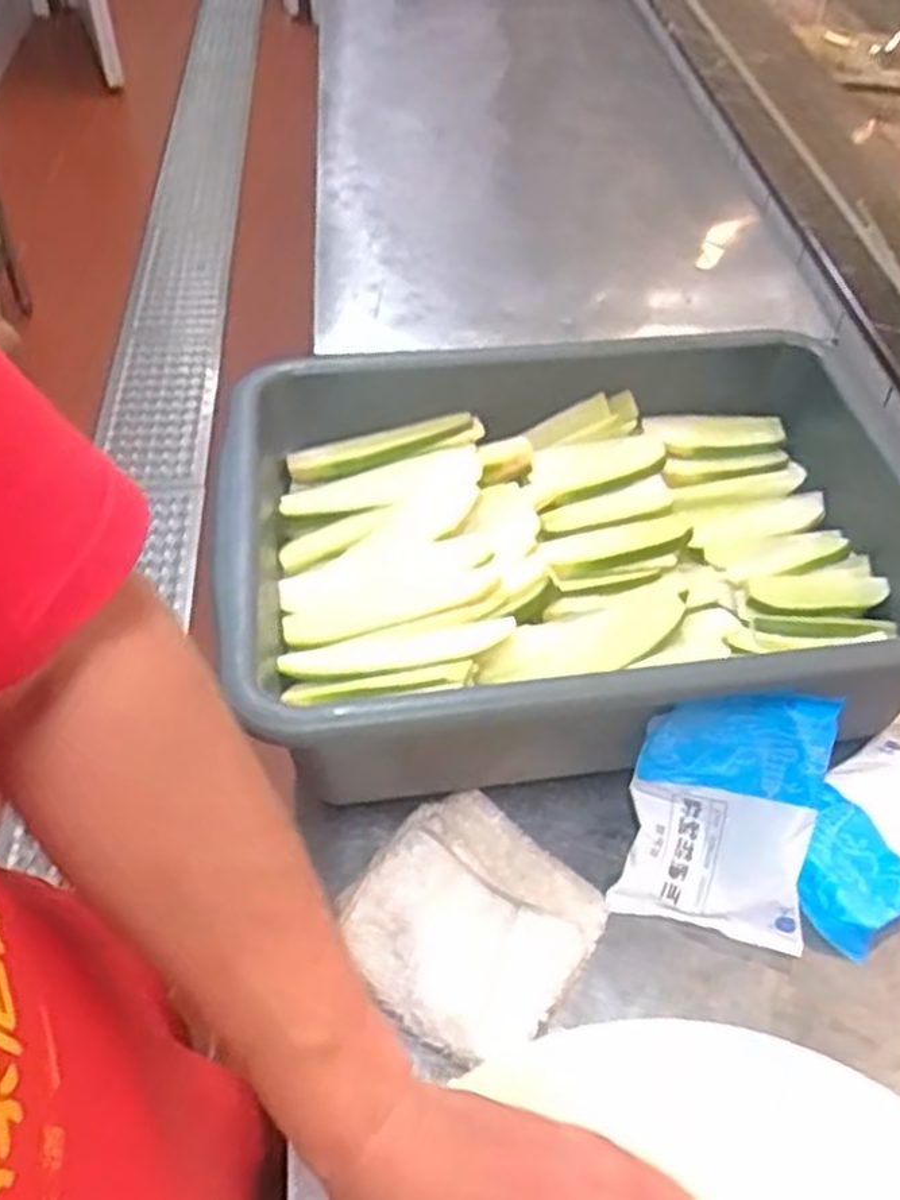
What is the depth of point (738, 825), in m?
0.640
